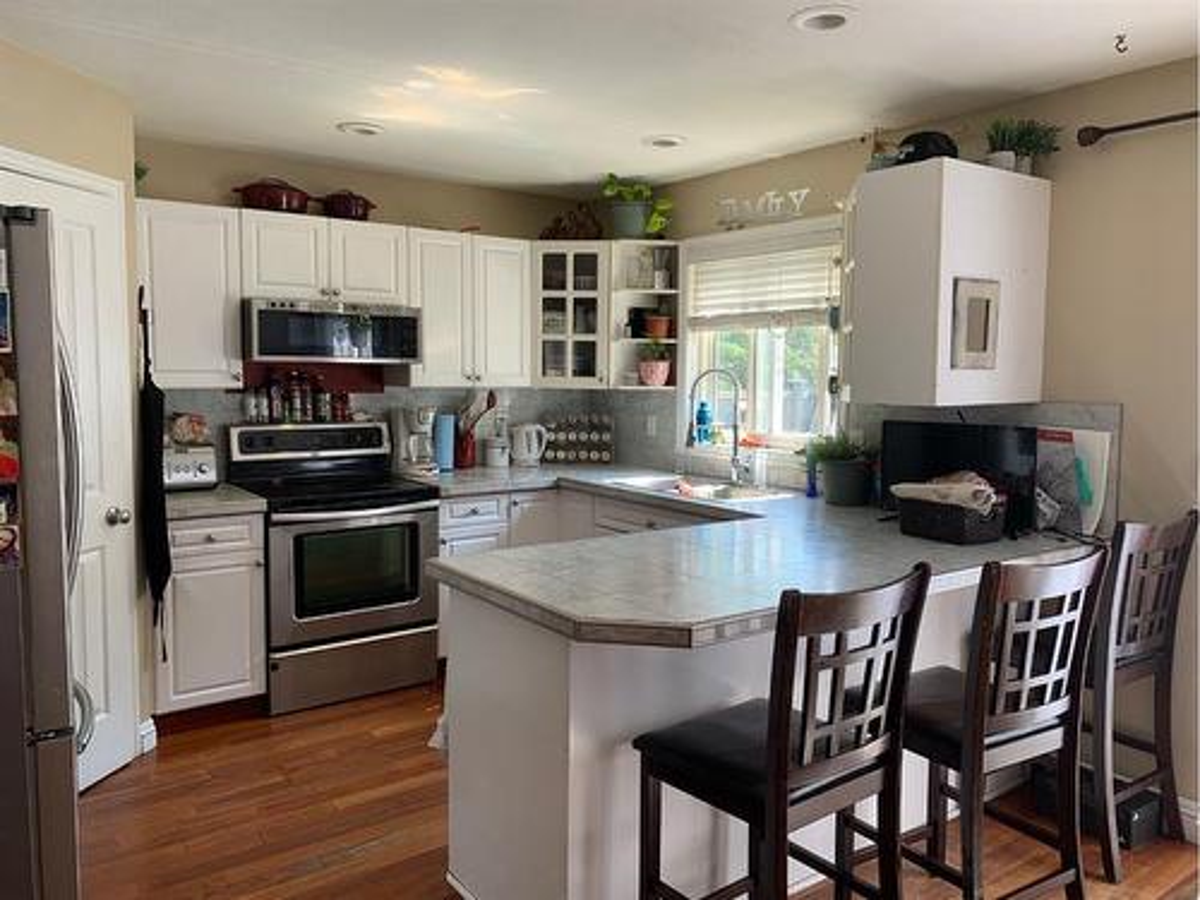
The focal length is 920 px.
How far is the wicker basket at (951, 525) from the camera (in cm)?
287.5
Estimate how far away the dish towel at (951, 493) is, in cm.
288.1
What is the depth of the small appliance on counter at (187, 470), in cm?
392.8
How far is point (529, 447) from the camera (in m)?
4.996
